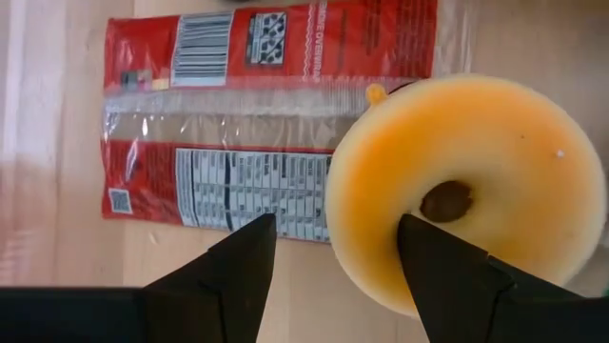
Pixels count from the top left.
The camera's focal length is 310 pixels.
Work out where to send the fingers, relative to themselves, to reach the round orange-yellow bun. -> Right: 4.0cm, up: 3.6cm, back: 0.2cm
